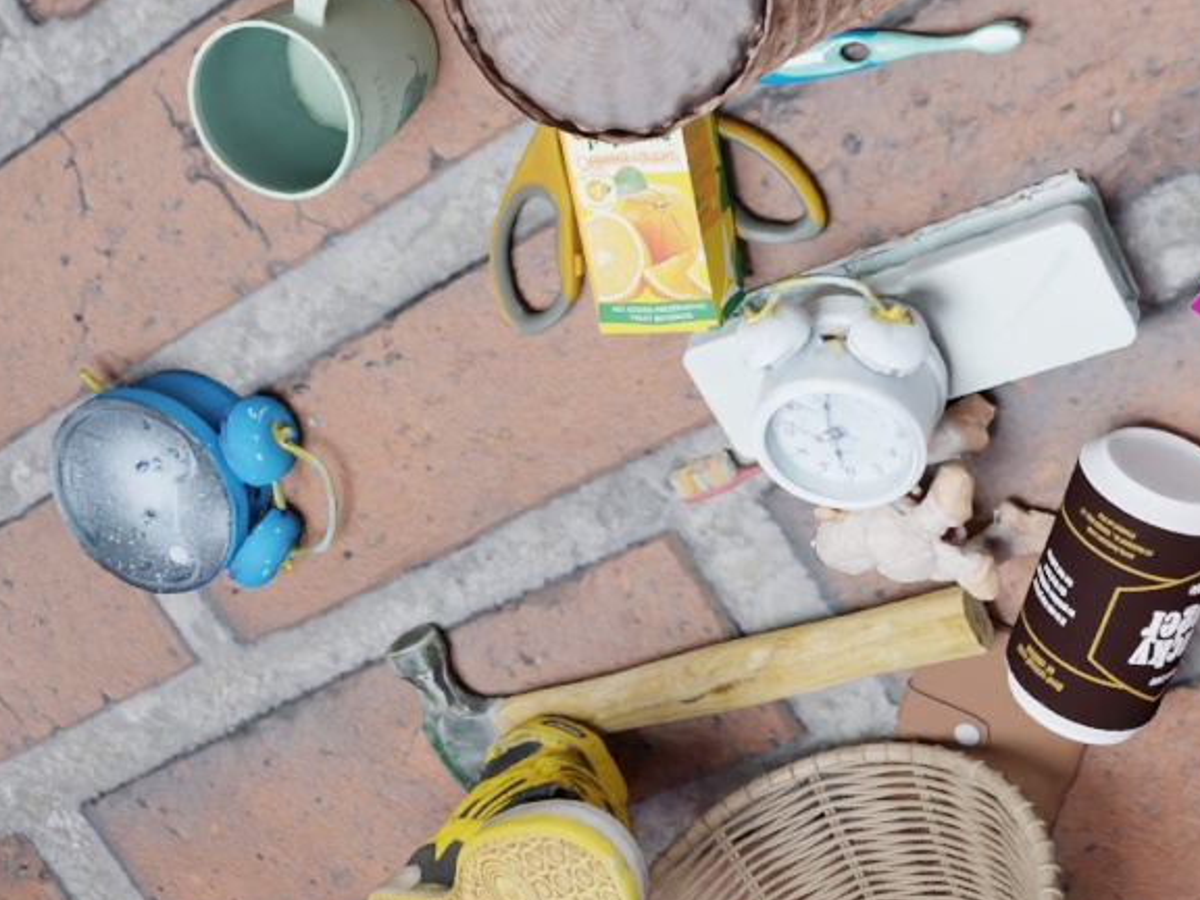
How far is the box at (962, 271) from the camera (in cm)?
84.3
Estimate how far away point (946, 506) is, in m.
0.837
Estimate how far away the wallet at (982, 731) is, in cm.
92.2
